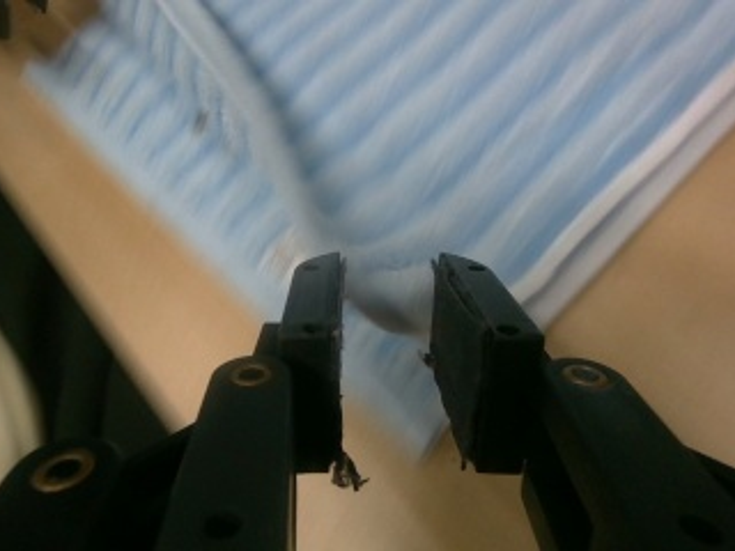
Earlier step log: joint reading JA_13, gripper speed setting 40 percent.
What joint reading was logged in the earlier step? The joint reading logged was JA_13.
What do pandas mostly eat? Mostly bamboo
Say whether the point at (274,47) is located less than 40 cm from the camera that shot this. Yes
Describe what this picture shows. A black two-fingered gripper is held over the corner of a folded, light blue striped cloth on a tan surface.
Between the cloth @ (393,295) and the point at (134,26), which is at greater depth? The point at (134,26)
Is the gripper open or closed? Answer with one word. Open
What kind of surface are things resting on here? They are resting on a plain tan surface, like a tabletop.
Check whether the distance from the camera to the point at (621,315) exceeds 20 cm. No
I need to know which of the point at (451,373) and the point at (472,499) is farther from the camera. The point at (472,499)
